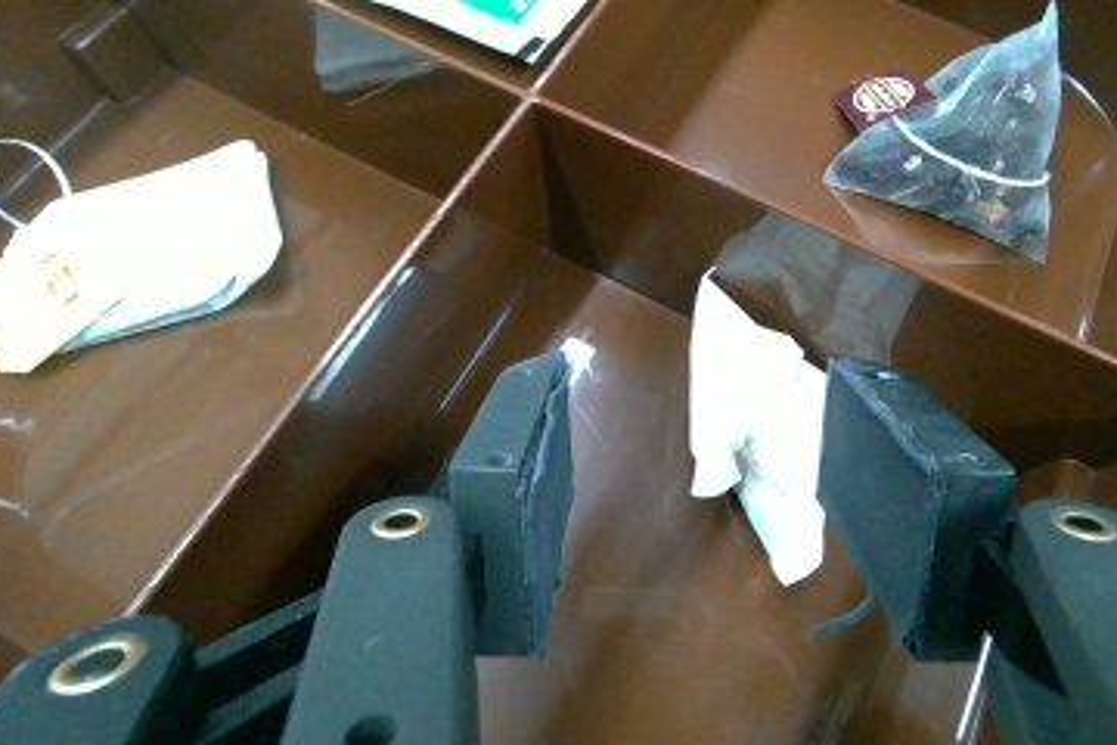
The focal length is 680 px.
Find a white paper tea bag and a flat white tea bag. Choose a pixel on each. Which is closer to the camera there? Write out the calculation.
White paper tea bag: at (749, 420), depth ≈ 12.6 cm
Flat white tea bag: at (134, 259), depth ≈ 14.7 cm
Comparison: 12.6 < 14.7
Closer: white paper tea bag
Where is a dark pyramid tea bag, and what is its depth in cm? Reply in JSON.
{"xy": [960, 147], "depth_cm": 15.2}
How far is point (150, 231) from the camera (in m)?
0.150
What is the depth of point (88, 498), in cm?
13.6
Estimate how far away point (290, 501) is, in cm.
10.6
